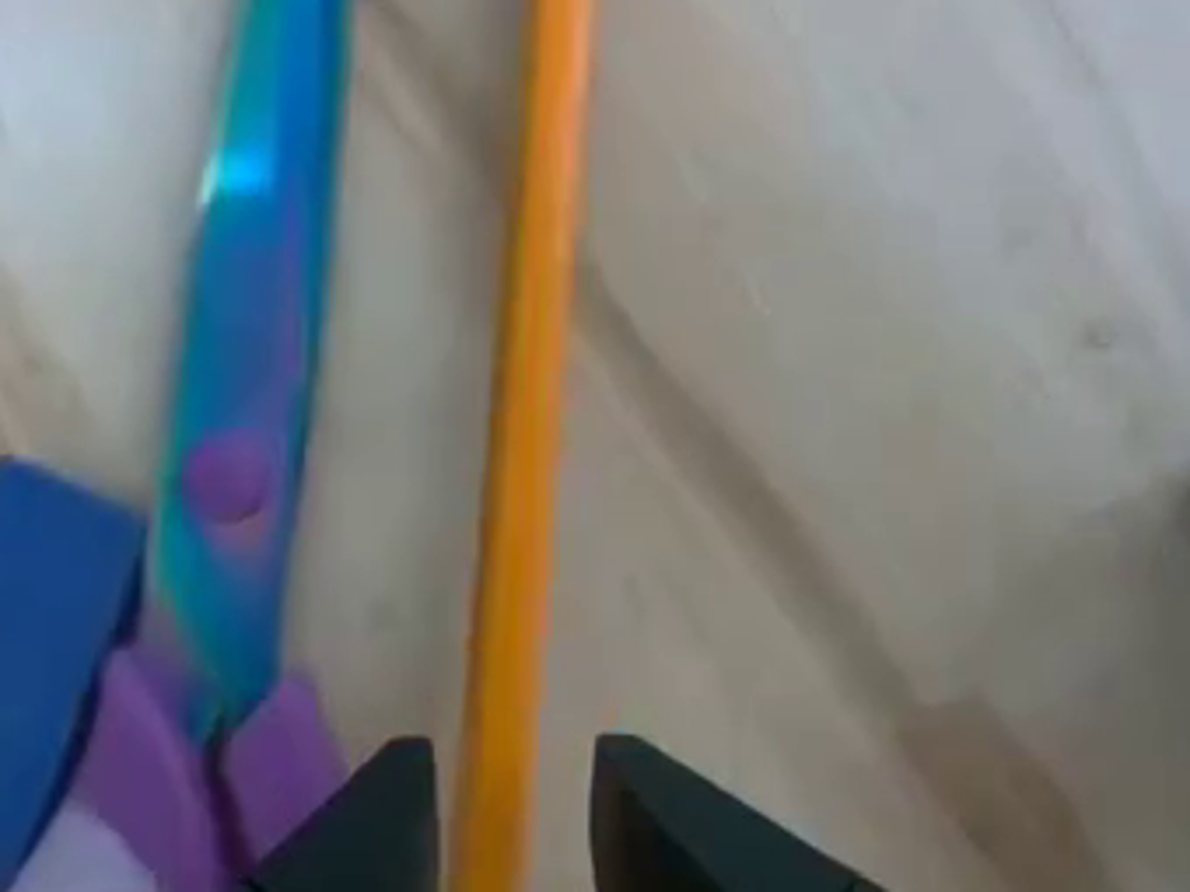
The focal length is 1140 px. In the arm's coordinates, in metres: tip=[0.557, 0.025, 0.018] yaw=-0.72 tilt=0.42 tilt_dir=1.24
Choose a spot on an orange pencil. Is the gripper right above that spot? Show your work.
Orange pencil: pixel (512, 543)
Spot straight below the gripper: (544, 788)
Offset right in the picture ≈ -0.004 m
Offset up in the picture ≈ 0.026 m
Picture right, in the arm's axes = (cos(yaw), sin(yaw)) = (cos(-0.72), sin(-0.72)) = (0.752, -0.659)
Picture up, in the arm's axes = (-sin(yaw), cos(yaw)) = (0.659, 0.752)
Move = offset right × picture right + offset up × picture up = -0.004 × (0.752, -0.659) + 0.026 × (0.659, 0.752) = (0.014, 0.022) m
Goal = tip + move = (0.557, 0.025) + (0.014, 0.022) = (0.571, 0.047) m
Length of the move = √(0.014² + 0.022²) = 0.026 m
Lined up (within 0.02 m)? 0.026 ≥ 0.02, so no
